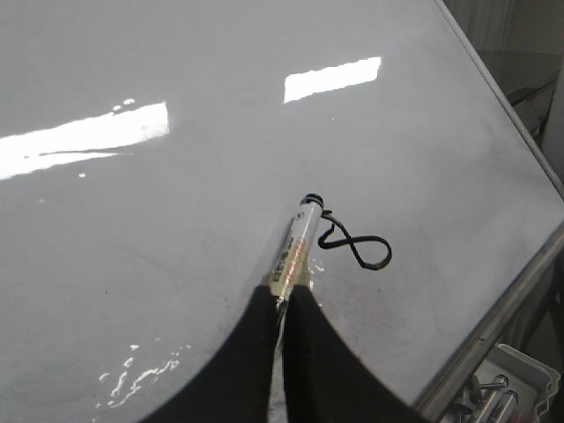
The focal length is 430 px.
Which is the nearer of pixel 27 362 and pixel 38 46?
pixel 27 362

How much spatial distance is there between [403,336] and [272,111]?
0.610 feet

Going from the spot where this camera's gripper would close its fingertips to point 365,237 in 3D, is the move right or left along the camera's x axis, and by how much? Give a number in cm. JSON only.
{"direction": "right", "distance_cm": 6.3}

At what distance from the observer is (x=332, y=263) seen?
29.8 centimetres

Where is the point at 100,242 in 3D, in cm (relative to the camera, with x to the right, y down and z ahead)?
(-8.9, 2.4, 21.4)

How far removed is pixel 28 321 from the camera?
0.185 metres

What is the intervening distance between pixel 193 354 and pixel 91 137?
0.124 meters

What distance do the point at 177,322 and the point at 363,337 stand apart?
129 mm

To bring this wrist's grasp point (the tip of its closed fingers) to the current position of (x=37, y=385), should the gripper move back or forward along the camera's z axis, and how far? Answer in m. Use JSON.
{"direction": "forward", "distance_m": 0.062}

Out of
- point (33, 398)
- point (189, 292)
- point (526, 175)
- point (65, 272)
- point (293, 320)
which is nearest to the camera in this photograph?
point (293, 320)

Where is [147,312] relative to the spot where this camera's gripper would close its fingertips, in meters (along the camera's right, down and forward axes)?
(-0.066, 0.025, 0.097)

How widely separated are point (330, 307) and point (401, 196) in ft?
0.458

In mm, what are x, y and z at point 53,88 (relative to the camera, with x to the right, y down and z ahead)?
(-119, -55, 228)

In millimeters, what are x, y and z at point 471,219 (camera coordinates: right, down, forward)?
(185, 26, 430)

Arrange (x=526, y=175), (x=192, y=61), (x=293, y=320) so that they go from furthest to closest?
(x=526, y=175)
(x=192, y=61)
(x=293, y=320)

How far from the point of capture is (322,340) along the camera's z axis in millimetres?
85

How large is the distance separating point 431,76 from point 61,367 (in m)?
0.458

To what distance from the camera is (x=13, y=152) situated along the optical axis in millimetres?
206

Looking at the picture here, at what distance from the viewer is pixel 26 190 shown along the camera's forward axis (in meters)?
0.204

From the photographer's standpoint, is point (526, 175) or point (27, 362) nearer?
point (27, 362)

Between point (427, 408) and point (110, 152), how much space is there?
0.256 m

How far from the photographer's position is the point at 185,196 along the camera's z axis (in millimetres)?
250

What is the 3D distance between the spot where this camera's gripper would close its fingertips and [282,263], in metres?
0.150

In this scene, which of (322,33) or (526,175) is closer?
(322,33)

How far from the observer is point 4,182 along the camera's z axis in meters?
0.200

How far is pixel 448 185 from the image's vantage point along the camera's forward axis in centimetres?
43.2

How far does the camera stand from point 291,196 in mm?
298
